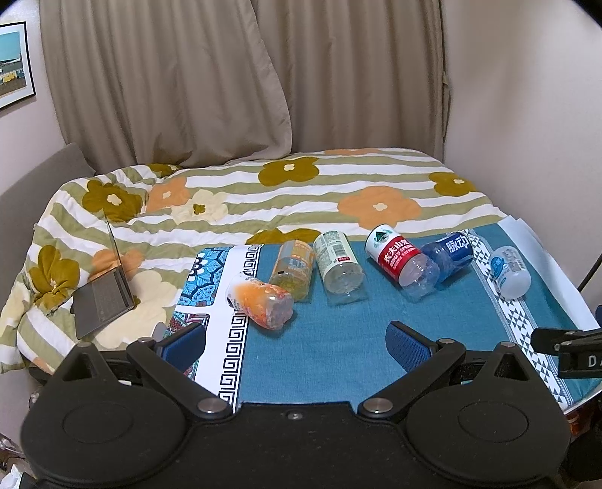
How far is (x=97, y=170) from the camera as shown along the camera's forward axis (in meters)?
1.341

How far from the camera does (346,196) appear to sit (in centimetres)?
100.1

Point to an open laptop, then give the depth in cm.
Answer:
(103, 297), 72.1 cm

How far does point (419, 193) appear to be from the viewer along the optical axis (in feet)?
3.208

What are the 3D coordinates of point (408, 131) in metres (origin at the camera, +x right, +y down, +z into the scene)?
(0.649, -0.741, 1.390)

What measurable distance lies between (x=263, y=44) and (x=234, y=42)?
0.140m

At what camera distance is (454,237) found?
0.406 metres

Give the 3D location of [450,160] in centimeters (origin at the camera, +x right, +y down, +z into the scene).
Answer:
(86.2, -55.5, 132.0)

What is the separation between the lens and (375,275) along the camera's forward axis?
1.475 feet

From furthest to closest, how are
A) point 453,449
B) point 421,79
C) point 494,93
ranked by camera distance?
point 421,79 > point 494,93 > point 453,449

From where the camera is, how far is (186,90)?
116.1 centimetres

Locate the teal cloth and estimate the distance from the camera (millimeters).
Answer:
[338, 339], 370 millimeters

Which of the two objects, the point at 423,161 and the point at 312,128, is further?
the point at 312,128

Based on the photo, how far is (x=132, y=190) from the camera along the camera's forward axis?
1216 millimetres

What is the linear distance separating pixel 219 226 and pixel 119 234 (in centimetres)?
43.1

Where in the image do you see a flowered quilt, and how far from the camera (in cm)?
(301, 196), 102.6 cm

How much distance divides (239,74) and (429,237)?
1.157 m

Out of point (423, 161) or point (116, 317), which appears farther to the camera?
point (423, 161)

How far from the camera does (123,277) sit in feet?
2.563

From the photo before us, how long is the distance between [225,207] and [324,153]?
1.948 feet
